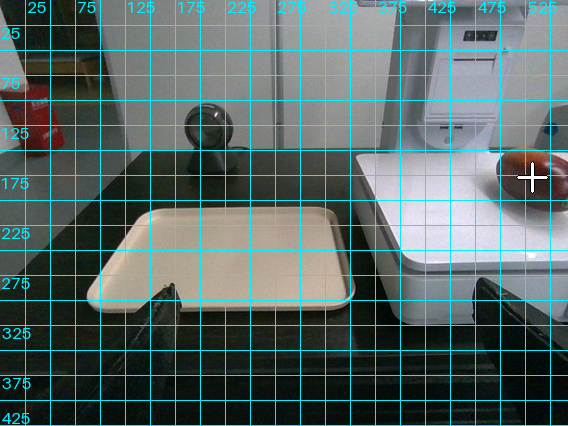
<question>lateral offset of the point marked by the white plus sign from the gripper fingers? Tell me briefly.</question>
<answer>9.8 inches right.</answer>
